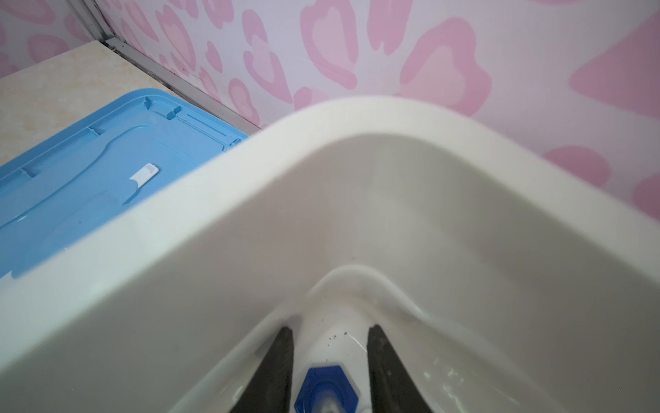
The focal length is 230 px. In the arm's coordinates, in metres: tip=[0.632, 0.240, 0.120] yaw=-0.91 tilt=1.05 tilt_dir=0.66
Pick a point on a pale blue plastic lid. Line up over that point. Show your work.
Pale blue plastic lid: at (67, 188)
Where the gripper would land: (325, 353)
Offset right in the picture ~ -0.278 m
Offset up in the picture ~ 0.144 m
Picture right, in the arm's axes = (cos(yaw), sin(yaw)) = (cos(-0.91), sin(-0.91)) = (0.614, -0.790)
Picture up, in the arm's axes = (-sin(yaw), cos(yaw)) = (0.790, 0.614)
Move = offset right * picture right + offset up * picture up = -0.278 * (0.614, -0.790) + 0.144 * (0.790, 0.614) = (-0.057, 0.308) m
New position = tip + move = (0.632, 0.240) + (-0.057, 0.308) = (0.575, 0.548) m
Length of the move = sqrt((-0.057)**2 + 0.308**2) = 0.313 m
Lined up already (within 0.02 m)? 0.313 >= 0.02, so no
